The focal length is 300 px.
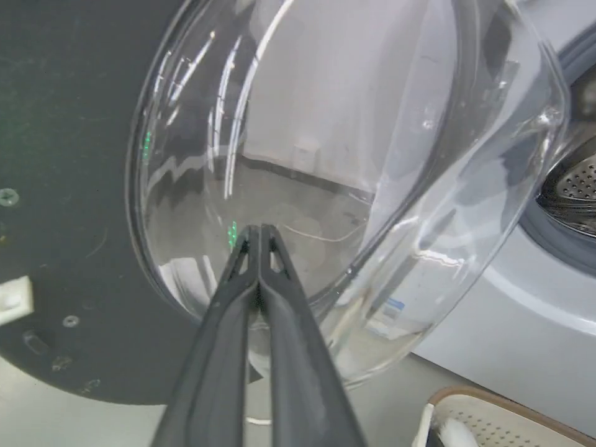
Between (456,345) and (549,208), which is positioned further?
(456,345)

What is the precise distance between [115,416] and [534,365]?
718mm

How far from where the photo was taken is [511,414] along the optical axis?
16.50 inches

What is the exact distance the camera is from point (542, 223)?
1.432 ft

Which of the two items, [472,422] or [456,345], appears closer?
[472,422]

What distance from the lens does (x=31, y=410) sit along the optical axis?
0.478m

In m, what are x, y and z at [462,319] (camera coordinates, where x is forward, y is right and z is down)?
(0.509, 0.270, 0.157)

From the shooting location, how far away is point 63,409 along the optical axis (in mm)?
489

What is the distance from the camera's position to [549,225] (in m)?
0.437

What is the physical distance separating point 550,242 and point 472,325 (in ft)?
0.559

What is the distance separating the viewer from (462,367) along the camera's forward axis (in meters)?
0.552

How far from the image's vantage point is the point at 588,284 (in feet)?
1.386

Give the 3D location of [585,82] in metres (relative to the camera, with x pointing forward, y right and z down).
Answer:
(0.349, 0.319, -0.156)

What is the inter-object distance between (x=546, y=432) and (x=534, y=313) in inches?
6.25

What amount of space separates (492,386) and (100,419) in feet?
2.309

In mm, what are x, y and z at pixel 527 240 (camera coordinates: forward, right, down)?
(434, 315, 24)

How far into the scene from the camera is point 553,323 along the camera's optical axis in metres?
0.448

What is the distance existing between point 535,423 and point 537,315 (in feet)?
0.483

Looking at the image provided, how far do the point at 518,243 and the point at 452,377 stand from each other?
0.293 metres

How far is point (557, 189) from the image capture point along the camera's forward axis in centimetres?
42.2
